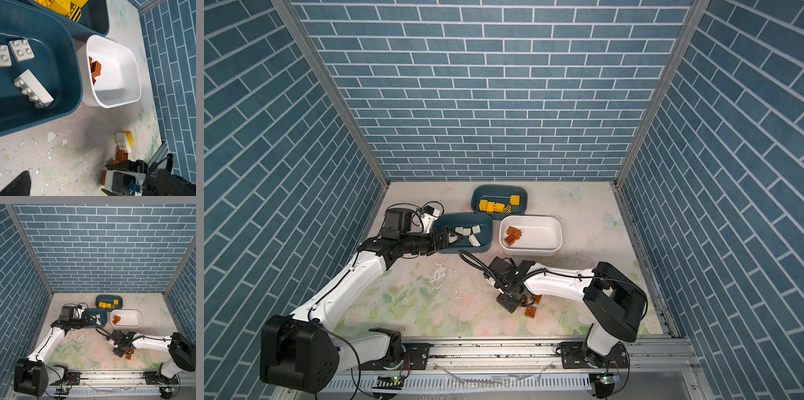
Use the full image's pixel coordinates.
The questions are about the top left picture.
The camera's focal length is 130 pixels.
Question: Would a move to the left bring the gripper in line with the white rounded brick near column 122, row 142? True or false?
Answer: False

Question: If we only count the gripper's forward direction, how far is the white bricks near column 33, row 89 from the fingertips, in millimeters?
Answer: The white bricks near column 33, row 89 is 140 mm ahead.

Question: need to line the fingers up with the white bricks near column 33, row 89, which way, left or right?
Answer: Pretty sure it's left.

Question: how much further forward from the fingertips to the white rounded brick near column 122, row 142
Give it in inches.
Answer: Estimated 9 in.

